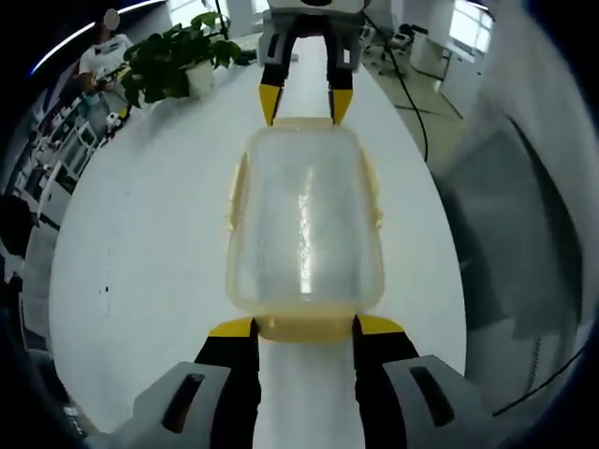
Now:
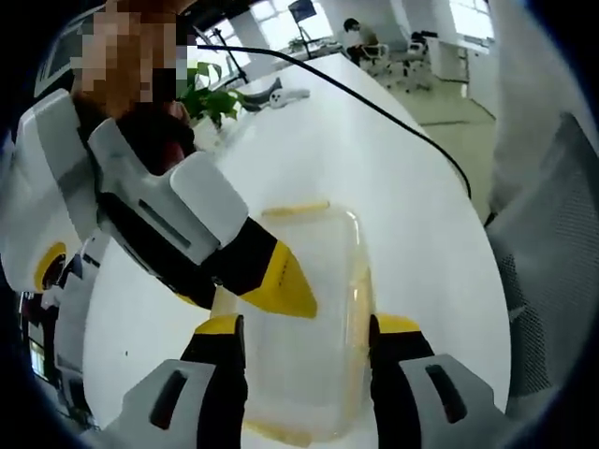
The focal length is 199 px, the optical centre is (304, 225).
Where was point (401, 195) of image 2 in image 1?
[374, 142]
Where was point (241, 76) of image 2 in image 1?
[222, 32]
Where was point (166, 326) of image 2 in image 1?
[160, 244]
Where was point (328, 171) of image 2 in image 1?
hidden
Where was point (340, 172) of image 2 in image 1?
hidden
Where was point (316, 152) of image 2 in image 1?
[308, 104]
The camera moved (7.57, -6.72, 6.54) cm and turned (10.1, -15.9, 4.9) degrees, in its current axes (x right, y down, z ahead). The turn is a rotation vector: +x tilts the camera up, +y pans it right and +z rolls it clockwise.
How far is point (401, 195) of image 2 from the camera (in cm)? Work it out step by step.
Match in image 1: (374, 142)
Lens distortion: too large to triangulate
Depth by eye ≈ 22.6 cm
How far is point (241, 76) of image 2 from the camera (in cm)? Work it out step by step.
Match in image 1: (222, 32)
Lens distortion: too large to triangulate
Depth by eye ≈ 148.9 cm
